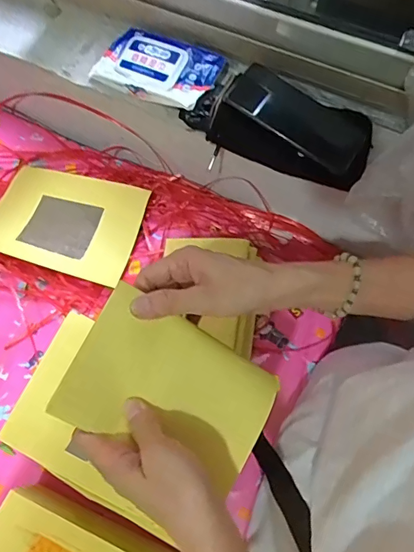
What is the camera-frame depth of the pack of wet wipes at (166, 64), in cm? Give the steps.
Opposite edges: (103, 53), (215, 85)
Physical size parallel to the image plane ≈ 15.8 cm
Size in pixels = √((215 − 103)² + (85 − 53)²) = 116 px
Focal length ≈ 440 px
Depth = focal length × physical size ÷ size in pixels = 440 × 15.8 ÷ 116 = 59.9 cm
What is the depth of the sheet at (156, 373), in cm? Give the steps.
Opposite edges: (79, 347), (255, 444)
Physical size parallel to the image plane ≈ 15.9 cm
Size in pixels = √((255 − 79)² + (444 − 347)²) = 201 px
Depth = focal length × physical size ÷ size in pixels = 440 × 15.9 ÷ 201 = 34.8 cm
